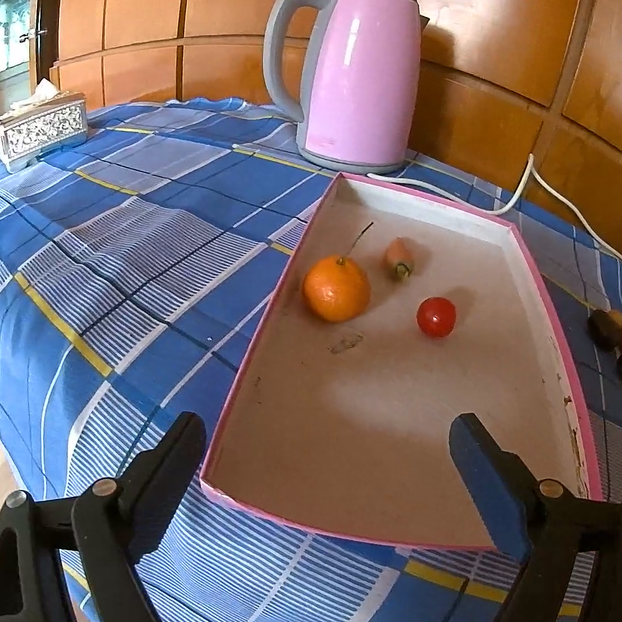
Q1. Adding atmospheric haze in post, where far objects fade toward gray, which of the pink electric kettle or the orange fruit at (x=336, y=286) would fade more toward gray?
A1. the pink electric kettle

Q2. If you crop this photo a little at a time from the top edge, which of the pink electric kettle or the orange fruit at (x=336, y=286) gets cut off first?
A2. the pink electric kettle

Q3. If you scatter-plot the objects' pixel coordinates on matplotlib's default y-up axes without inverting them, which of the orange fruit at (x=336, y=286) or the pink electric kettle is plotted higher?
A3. the orange fruit

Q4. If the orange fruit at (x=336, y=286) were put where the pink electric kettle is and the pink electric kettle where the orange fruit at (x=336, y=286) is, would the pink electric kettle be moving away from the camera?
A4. no

